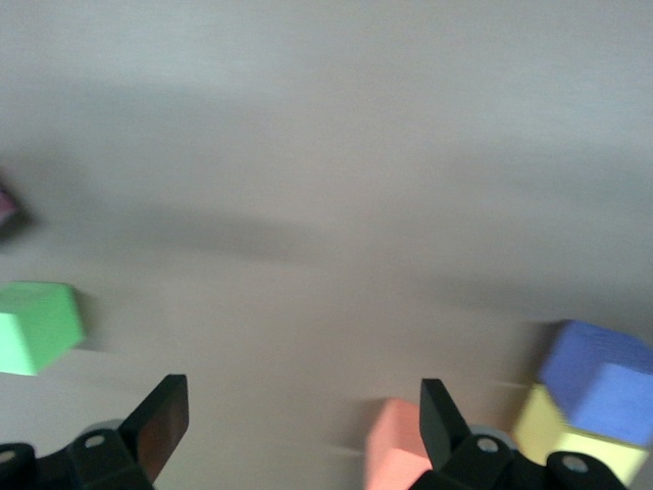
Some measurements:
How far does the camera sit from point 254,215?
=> 0.331 meters
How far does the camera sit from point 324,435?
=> 0.404 meters
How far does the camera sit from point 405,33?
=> 0.274 meters
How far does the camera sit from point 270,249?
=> 0.340 meters
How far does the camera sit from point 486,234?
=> 0.316 meters
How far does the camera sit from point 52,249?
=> 0.363 meters
